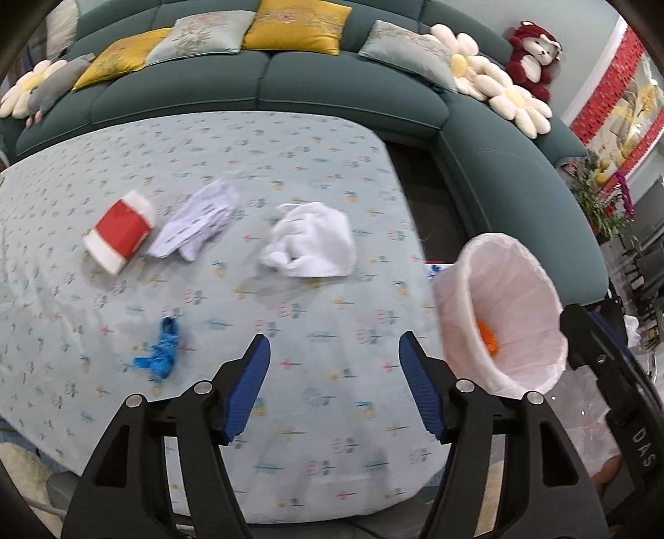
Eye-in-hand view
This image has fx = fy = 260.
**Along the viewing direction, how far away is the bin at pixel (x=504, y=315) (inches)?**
The bin at pixel (x=504, y=315) sits about 15.9 inches away.

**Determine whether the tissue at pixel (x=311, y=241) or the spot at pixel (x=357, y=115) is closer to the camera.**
Pretty sure it's the tissue at pixel (x=311, y=241).

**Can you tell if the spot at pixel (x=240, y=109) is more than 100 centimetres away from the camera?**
no

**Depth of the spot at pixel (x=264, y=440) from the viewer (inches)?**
Its depth is about 6.9 inches.

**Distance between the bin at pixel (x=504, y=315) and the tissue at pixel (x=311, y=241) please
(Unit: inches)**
Around 15.7 inches, point to point.

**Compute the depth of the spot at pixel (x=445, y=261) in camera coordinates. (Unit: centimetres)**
90.2 centimetres from the camera.

